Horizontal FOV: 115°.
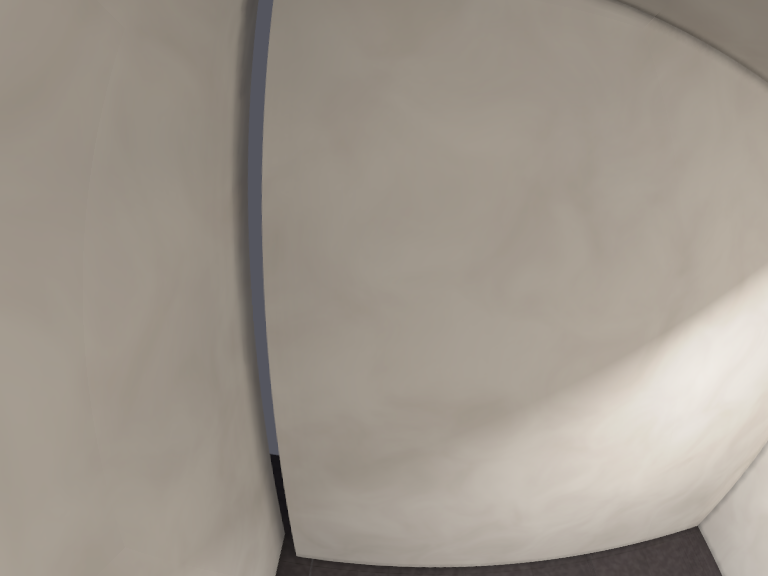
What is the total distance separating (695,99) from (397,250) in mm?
1068

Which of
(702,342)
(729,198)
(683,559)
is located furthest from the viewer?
(683,559)

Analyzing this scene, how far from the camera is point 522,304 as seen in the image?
1113mm

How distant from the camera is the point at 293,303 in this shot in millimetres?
1133

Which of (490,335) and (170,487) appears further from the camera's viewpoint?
(490,335)

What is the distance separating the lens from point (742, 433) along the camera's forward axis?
1428 mm

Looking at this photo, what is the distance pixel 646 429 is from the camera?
135.7 cm

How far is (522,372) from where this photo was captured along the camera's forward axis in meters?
1.22

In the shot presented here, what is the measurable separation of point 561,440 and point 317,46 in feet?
5.30

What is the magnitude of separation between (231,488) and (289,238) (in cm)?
87.6

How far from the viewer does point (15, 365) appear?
315mm

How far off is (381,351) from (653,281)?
944 millimetres

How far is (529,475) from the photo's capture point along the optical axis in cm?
146.2

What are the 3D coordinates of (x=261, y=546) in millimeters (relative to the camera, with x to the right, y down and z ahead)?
(-582, 1228, 1471)

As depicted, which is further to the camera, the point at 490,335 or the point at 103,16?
the point at 490,335

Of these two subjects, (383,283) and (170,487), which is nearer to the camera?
(170,487)

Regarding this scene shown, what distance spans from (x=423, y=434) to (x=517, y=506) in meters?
0.75

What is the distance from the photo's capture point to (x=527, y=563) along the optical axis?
1.87 meters

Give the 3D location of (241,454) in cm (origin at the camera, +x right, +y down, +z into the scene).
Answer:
(-52.0, 60.8, 124.5)

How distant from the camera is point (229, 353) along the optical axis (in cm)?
111.6

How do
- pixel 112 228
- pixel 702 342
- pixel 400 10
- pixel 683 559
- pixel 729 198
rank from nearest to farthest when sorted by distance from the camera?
pixel 112 228 < pixel 400 10 < pixel 729 198 < pixel 702 342 < pixel 683 559

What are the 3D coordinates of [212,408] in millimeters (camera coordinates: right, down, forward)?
(-493, 346, 990)

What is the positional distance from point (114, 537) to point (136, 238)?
1.849ft
